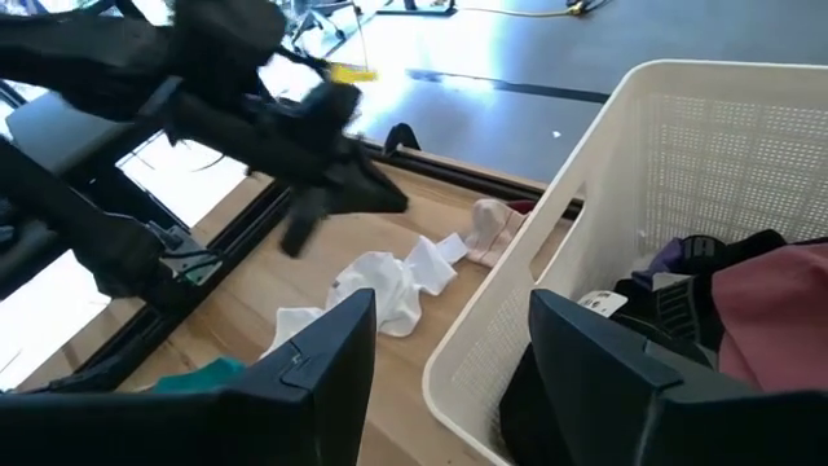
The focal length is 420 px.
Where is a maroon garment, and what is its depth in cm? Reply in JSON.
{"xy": [771, 289], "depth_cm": 24.6}
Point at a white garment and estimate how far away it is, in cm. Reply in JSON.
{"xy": [397, 277], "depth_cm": 49.3}
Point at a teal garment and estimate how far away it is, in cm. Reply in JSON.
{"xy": [205, 377], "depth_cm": 53.6}
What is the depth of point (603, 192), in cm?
32.8
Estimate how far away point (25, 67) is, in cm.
30.7
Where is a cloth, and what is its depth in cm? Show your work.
Location: (496, 219)
Endpoints: (472, 261), (504, 203)
Size in pixels = sqrt((504 - 472)^2 + (261 - 203)^2) = 66 px
True size ≈ 8.4 cm
Depth = focal length * true size / size in pixels = 420 * 8.4 / 66 = 53.5 cm
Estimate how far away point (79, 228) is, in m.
0.489
